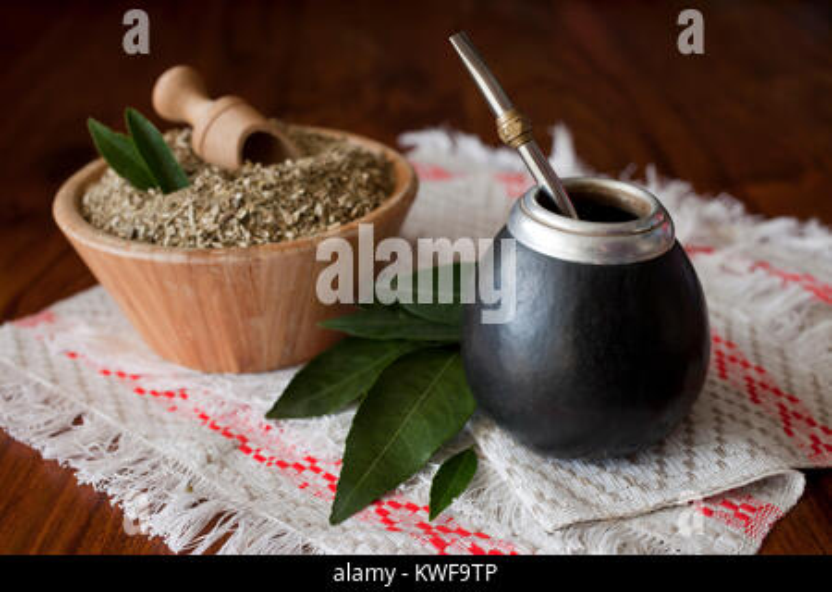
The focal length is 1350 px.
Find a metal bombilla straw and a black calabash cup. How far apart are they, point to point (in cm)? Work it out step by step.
Metal bombilla straw: pixel (513, 124), depth ≈ 46.7 cm
Black calabash cup: pixel (588, 326), depth ≈ 44.9 cm
Gap across the image ≈ 7.3 cm
Depth gap = 46.7 − 44.9 = 1.8 cm
Distance = √(gap across the image² + depth gap²) = √(7.3² + 1.8²) = 7.5 cm
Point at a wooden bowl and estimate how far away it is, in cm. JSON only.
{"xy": [226, 283], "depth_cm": 52.2}
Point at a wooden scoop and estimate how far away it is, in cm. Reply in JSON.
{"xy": [219, 123], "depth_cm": 57.4}
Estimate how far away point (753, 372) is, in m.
0.549
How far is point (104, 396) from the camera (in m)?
0.538
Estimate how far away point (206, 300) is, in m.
0.529
